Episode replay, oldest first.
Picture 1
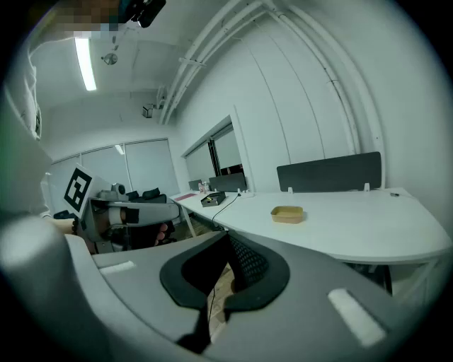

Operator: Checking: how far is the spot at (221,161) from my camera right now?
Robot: Roughly 1.90 m.
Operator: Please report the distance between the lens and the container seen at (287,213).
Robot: Depth: 0.57 m.
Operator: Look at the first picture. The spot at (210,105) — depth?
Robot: Close to 1.53 m.
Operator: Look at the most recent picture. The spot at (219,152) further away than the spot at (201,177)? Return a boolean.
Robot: False
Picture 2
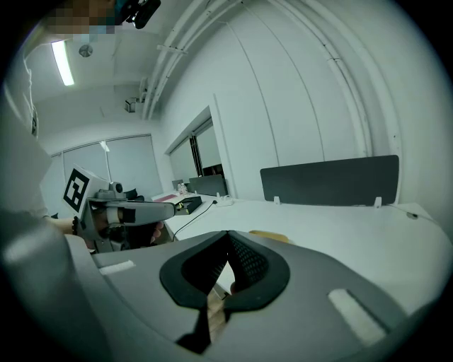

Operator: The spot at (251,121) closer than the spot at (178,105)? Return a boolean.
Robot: True
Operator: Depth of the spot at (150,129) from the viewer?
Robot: Its depth is about 2.31 m.
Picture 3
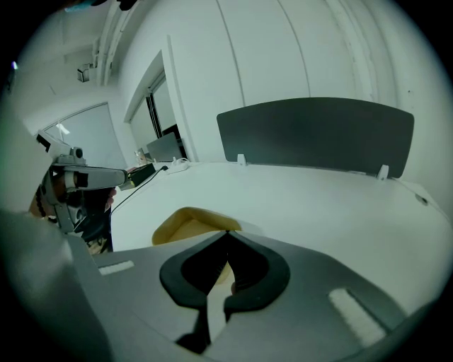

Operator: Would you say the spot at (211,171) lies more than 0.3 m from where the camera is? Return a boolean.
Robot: True
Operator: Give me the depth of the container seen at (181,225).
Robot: It's 0.24 m away.
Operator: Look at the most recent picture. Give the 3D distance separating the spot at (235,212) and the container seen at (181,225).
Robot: It's about 0.14 m.
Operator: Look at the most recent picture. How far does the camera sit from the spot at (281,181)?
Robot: I'd say 0.33 m.
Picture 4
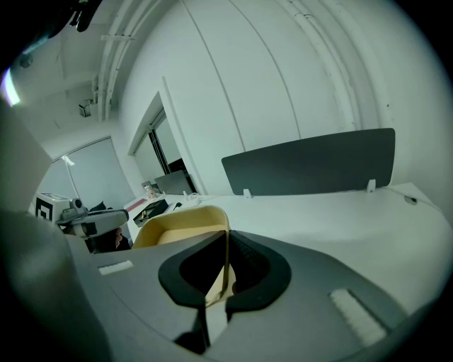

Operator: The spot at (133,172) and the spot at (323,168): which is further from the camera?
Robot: I think the spot at (133,172).
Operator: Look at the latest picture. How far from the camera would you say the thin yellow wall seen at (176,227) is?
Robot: About 0.17 m.
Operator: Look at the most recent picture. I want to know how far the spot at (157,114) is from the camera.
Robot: Depth: 1.09 m.
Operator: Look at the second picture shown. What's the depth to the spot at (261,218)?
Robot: Roughly 0.58 m from the viewpoint.
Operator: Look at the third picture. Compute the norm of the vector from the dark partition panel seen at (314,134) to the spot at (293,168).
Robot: 0.15 m or so.
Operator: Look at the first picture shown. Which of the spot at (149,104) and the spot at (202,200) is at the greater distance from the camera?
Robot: The spot at (149,104) is farther.
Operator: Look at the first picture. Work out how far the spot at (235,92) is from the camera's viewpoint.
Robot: I'd estimate 1.13 m.
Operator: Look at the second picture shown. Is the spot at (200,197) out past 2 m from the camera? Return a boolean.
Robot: False
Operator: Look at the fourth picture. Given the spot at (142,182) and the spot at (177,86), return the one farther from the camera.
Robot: The spot at (142,182) is more distant.
